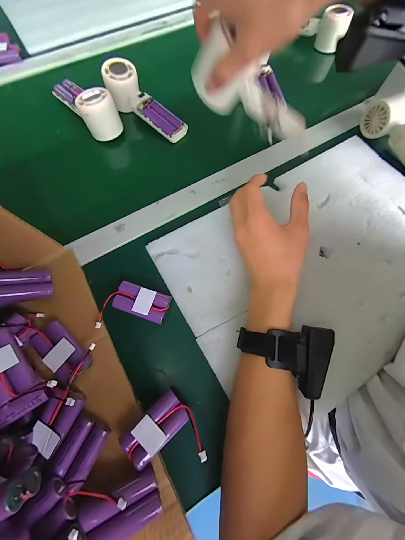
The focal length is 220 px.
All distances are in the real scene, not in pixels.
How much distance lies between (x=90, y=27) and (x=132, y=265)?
1.909 feet

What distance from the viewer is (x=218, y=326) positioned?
26.6cm

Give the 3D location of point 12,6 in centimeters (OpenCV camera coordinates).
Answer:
(-41.8, -58.1, 48.7)

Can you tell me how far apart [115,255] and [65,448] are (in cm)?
21.5

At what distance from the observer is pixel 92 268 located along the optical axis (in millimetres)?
304

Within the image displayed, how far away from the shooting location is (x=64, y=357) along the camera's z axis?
0.238m

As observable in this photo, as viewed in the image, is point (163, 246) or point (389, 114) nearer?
point (163, 246)

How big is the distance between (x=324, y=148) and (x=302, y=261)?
0.861 feet

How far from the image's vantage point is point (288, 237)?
0.228m

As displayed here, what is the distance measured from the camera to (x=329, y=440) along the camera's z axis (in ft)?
1.059

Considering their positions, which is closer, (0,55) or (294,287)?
(294,287)

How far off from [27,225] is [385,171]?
1.645 ft

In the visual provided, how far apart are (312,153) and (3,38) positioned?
25.59 inches

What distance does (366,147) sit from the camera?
369 millimetres

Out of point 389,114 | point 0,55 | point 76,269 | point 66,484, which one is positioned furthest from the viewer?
point 0,55

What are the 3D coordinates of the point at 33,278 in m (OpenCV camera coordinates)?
(-0.203, 0.010, 0.265)

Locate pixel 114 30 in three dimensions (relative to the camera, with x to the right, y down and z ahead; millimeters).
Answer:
(-196, -532, 490)

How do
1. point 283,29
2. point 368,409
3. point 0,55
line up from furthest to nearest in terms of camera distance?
1. point 0,55
2. point 368,409
3. point 283,29

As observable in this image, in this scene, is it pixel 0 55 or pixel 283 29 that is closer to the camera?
pixel 283 29

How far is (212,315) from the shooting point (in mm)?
271

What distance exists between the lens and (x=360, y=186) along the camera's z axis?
1.126 ft

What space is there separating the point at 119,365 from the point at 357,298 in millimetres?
309

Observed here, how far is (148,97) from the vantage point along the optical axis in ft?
1.242
